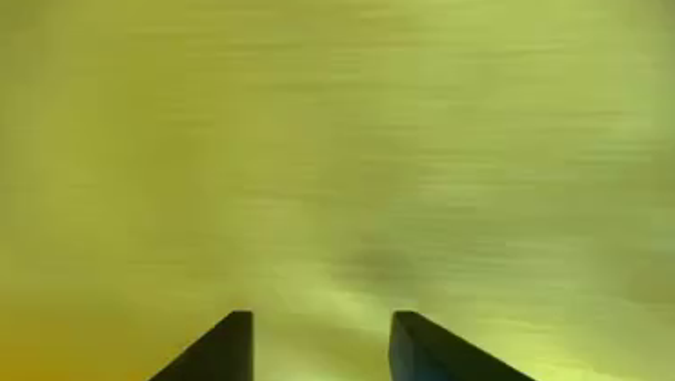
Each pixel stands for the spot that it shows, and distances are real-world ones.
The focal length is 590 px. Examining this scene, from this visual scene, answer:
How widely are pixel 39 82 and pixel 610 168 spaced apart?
0.337 ft

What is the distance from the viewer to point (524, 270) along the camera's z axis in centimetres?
11.8

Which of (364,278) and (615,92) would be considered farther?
(364,278)

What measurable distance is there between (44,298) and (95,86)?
0.186ft

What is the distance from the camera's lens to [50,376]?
0.470 ft

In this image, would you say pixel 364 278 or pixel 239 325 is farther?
pixel 364 278

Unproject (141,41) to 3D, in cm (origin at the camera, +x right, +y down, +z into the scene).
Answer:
(-3.4, -2.6, 10.0)

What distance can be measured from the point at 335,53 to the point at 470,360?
2.07 inches

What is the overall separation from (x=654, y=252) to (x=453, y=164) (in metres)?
0.041

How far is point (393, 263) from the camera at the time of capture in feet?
0.390

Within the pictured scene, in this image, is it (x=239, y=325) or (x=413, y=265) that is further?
(x=413, y=265)

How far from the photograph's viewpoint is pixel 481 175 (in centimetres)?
10.9

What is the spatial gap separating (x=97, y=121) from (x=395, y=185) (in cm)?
5.7

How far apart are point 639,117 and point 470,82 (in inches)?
1.10

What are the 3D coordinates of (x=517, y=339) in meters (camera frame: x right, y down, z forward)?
(0.038, 0.032, 0.126)

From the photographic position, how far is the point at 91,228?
120mm

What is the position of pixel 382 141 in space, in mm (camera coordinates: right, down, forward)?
(8, -8, 107)

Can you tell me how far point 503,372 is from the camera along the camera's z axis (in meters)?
0.080

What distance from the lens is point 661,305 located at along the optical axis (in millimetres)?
119

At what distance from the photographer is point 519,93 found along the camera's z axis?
4.00 inches

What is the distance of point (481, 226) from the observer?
0.114 metres
